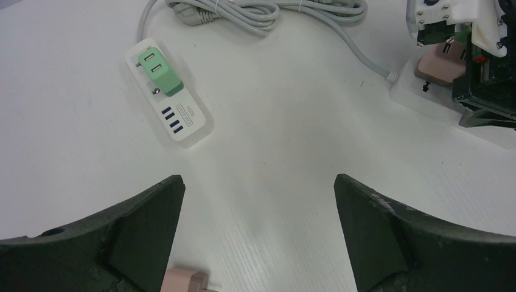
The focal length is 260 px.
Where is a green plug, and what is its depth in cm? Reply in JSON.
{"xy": [159, 70], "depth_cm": 29.3}
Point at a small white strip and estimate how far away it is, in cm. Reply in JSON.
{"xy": [191, 125], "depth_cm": 32.1}
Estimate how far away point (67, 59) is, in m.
0.396
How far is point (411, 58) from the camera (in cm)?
32.6
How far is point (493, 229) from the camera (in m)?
0.291
